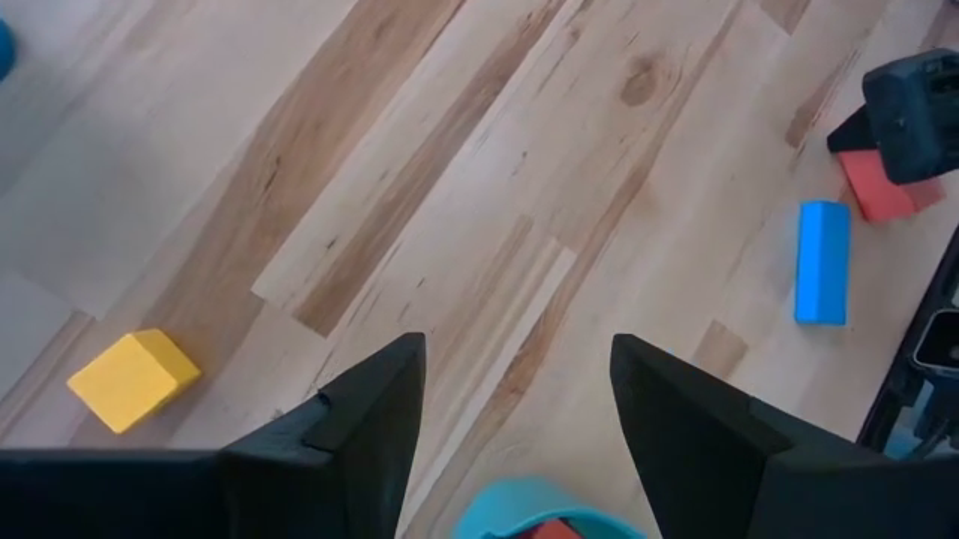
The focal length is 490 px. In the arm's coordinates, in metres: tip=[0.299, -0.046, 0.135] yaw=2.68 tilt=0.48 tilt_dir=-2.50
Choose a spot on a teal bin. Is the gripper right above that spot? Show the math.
Teal bin: at (520, 502)
Where the gripper would land: (437, 332)
Offset right in the image ≈ 0.032 m
Offset up in the image ≈ -0.076 m
Image right, in the arm's axes = (cos(yaw), sin(yaw)) = (cos(2.68), sin(2.68)) = (-0.895, 0.445)
Image up, in the arm's axes = (-sin(yaw), cos(yaw)) = (-0.445, -0.895)
Move = offset right * image right + offset up * image up = 0.032 * (-0.895, 0.445) + (-0.076) * (-0.445, -0.895) = (0.005, 0.082) m
Goal = tip + move = (0.299, -0.046) + (0.005, 0.082) = (0.304, 0.036) m
Distance to move = sqrt(0.005^2 + 0.082^2) = 0.082 m
Lined up (within 0.02 m)? 0.082 >= 0.02, so no
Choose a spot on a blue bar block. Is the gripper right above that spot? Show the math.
Blue bar block: at (824, 216)
Where the gripper would land: (437, 332)
Offset right in the image ≈ 0.237 m
Offset up in the image ≈ 0.069 m
Image right, in the arm's axes = (cos(yaw), sin(yaw)) = (cos(2.68), sin(2.68)) = (-0.895, 0.445)
Image up, in the arm's axes = (-sin(yaw), cos(yaw)) = (-0.445, -0.895)
Move = offset right * image right + offset up * image up = 0.237 * (-0.895, 0.445) + 0.069 * (-0.445, -0.895) = (-0.243, 0.044) m
Goal = tip + move = (0.299, -0.046) + (-0.243, 0.044) = (0.056, -0.002) m
Distance to move = sqrt((-0.243)^2 + 0.044^2) = 0.247 m
Lined up (within 0.02 m)? 0.247 >= 0.02, so no
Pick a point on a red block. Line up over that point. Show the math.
Red block: at (890, 201)
Where the gripper would land: (437, 332)
Offset right in the image ≈ 0.301 m
Offset up in the image ≈ 0.084 m
Image right, in the arm's axes = (cos(yaw), sin(yaw)) = (cos(2.68), sin(2.68)) = (-0.895, 0.445)
Image up, in the arm's axes = (-sin(yaw), cos(yaw)) = (-0.445, -0.895)
Move = offset right * image right + offset up * image up = 0.301 * (-0.895, 0.445) + 0.084 * (-0.445, -0.895) = (-0.307, 0.059) m
Goal = tip + move = (0.299, -0.046) + (-0.307, 0.059) = (-0.008, 0.013) m
Distance to move = sqrt((-0.307)^2 + 0.059^2) = 0.313 m
Lined up before the move (within 0.02 m)? 0.313 >= 0.02, so no
